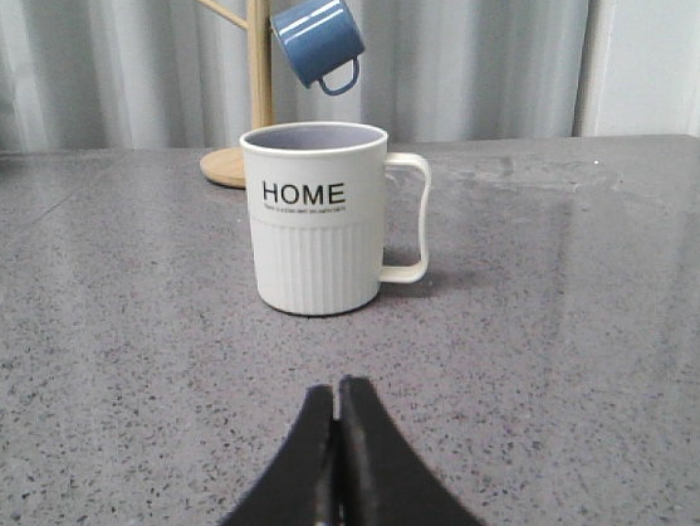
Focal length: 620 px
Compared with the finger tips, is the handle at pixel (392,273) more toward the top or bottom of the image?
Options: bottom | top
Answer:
top
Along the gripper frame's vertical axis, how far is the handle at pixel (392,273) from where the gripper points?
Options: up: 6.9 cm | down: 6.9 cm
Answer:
down: 6.9 cm
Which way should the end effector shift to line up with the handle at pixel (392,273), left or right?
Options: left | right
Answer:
right
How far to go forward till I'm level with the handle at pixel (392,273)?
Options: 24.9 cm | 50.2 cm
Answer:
24.9 cm
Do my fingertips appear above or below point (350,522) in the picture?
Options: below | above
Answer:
above
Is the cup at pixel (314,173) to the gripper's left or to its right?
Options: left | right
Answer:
left
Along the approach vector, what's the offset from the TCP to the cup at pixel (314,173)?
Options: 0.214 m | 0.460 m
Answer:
0.214 m
